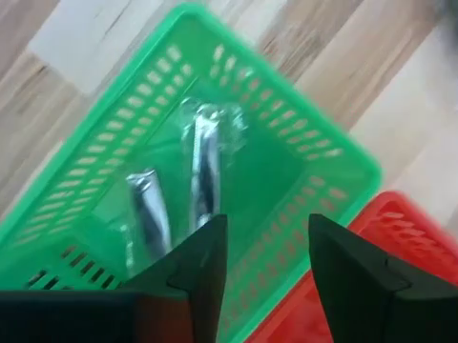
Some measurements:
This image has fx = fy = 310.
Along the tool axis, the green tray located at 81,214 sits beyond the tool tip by 6 cm.
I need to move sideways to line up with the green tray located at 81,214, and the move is 10 cm to the left.
